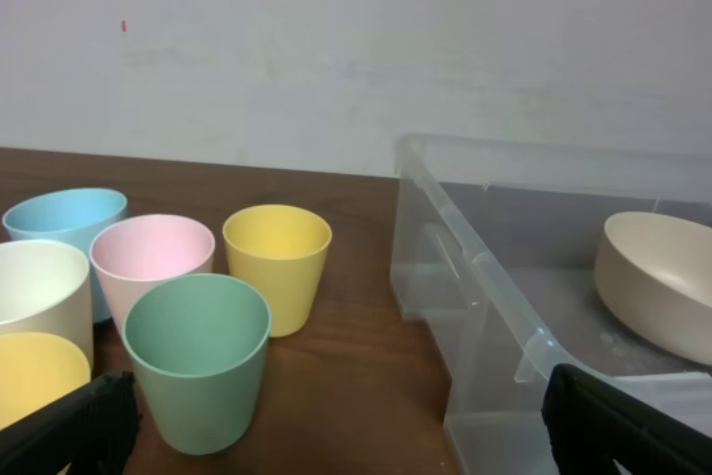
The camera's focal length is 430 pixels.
* **range to the container near x=506, y=205 from gripper tips:** 34.7 cm
* **lateral correction for the yellow bowl near x=8, y=374:** 15.7 cm to the left
* **side offset from the jaws to the green cup near x=195, y=329:** 8.5 cm to the left
* **gripper advance needed to reach the green cup near x=195, y=329:** 14.5 cm
